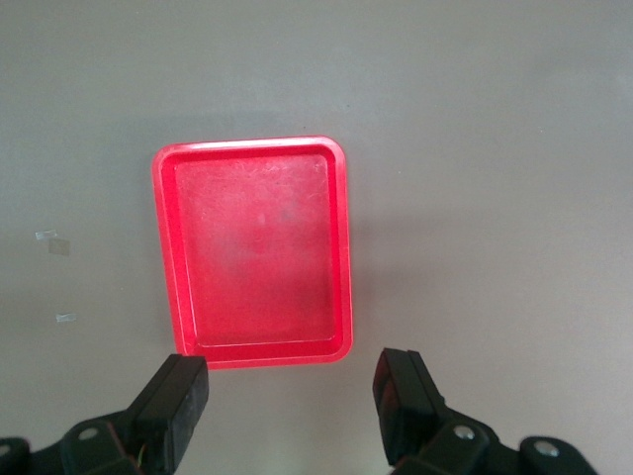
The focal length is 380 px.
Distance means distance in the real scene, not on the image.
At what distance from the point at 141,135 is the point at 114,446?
48.6 cm

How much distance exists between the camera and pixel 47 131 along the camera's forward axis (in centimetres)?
53.4

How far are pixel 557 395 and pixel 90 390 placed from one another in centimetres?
76.9

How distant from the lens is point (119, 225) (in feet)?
1.843

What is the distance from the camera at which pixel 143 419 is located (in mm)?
169

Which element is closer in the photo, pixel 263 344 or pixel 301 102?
pixel 301 102

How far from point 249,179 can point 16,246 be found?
1.197ft

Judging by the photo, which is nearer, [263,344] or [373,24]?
[373,24]

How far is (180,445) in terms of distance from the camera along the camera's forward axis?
0.597 ft

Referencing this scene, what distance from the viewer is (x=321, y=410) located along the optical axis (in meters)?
0.629

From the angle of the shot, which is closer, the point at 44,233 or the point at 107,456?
the point at 107,456

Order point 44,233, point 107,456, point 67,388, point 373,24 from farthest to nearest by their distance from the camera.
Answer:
point 67,388
point 44,233
point 373,24
point 107,456

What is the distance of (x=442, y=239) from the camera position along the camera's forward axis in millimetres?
576

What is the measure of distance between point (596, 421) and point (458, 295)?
34.1 cm

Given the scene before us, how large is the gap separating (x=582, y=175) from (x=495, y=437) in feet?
1.781

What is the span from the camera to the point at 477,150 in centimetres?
55.1

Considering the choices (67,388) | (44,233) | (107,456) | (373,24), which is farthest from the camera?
(67,388)

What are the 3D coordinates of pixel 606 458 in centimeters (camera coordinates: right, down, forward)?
(49.9, 38.1, 65.9)

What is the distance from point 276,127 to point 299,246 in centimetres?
17.5

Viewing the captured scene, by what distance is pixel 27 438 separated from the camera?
24.78 inches

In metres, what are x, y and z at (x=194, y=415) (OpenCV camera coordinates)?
(-0.066, 0.093, 0.201)

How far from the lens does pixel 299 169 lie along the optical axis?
551mm

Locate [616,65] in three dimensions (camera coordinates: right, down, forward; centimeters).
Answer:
(41.6, -24.2, 53.1)
